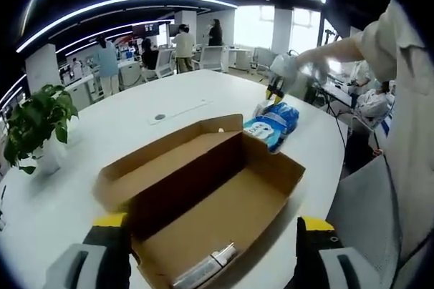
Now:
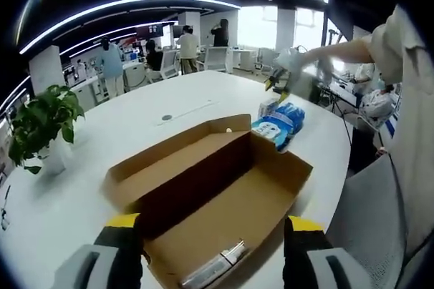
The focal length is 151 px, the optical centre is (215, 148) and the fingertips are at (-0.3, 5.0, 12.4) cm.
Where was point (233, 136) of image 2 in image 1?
[225, 136]
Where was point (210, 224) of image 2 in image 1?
[201, 225]
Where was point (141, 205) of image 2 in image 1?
[132, 205]
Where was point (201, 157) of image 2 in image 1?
[192, 157]
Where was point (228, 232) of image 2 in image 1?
[219, 233]
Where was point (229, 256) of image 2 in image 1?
[219, 258]
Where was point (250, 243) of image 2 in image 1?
[240, 245]
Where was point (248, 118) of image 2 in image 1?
[240, 118]
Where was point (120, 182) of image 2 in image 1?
[112, 182]
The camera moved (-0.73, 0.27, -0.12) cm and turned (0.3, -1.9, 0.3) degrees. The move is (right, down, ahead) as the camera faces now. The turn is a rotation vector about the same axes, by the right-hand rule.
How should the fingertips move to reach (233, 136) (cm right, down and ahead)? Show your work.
Same point in image 1: (225, 136)
Lens distortion: small
Without the rotation = (225, 136) rotated by (-0.3, 1.9, -0.3) degrees = (230, 137)
Parallax in x = 230 - 233 = -3 px, too small to triangulate
Depth by eye ~ 31.5 cm
Right of the camera ~ 4.0 cm
Down from the camera ~ -2.5 cm
Offset = (right, down, depth) - fingertips = (4.0, -2.5, 31.5) - (-0.3, 5.0, 12.4) = (4.3, -7.5, 19.1) cm
Between the fingers? no
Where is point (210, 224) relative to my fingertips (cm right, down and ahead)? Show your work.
Same point in image 1: (201, 225)
Lens distortion: small
Without the rotation = (201, 225) rotated by (-0.3, 1.9, -0.3) degrees = (206, 226)
Parallax in x = 206 - 210 = -4 px, too small to triangulate
Depth by eye ~ 24.5 cm
Right of the camera ~ -0.7 cm
Down from the camera ~ 13.7 cm
Offset = (right, down, depth) - fingertips = (-0.7, 13.7, 24.5) - (-0.3, 5.0, 12.4) = (-0.4, 8.7, 12.1) cm
Between the fingers? no
